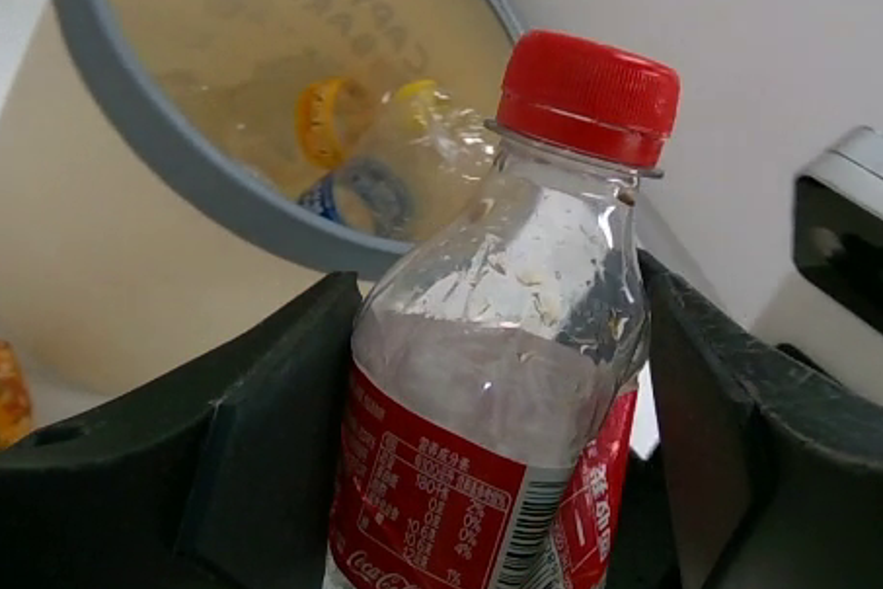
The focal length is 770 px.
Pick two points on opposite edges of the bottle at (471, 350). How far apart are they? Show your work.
Physical size ≈ 4.6 cm
Endpoints: (353, 335), (635, 372)
Size in pixels = √((635 − 353)² + (372 − 335)²) = 284 px
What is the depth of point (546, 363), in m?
0.114
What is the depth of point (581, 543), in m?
0.123
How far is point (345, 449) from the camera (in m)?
0.121
